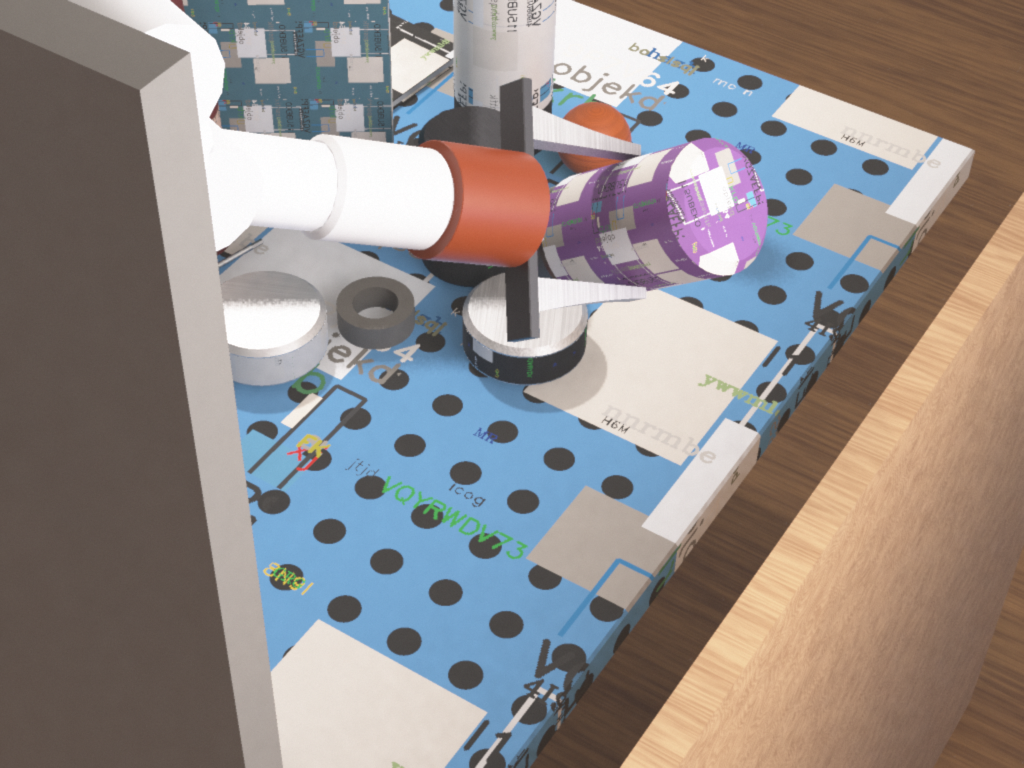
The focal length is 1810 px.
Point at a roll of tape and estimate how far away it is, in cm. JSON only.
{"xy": [378, 327], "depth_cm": 123.3}
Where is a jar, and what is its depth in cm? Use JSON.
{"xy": [657, 219], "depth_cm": 89.9}
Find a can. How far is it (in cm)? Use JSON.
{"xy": [273, 327], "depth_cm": 120.8}
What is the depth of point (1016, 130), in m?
2.507
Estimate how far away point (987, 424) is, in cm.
114.6
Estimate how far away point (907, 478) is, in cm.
96.9
